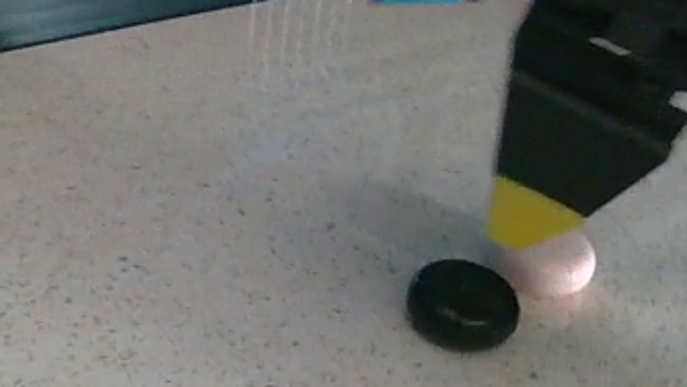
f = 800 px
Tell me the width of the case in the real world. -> roughly 0.049 metres
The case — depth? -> roughly 0.342 metres
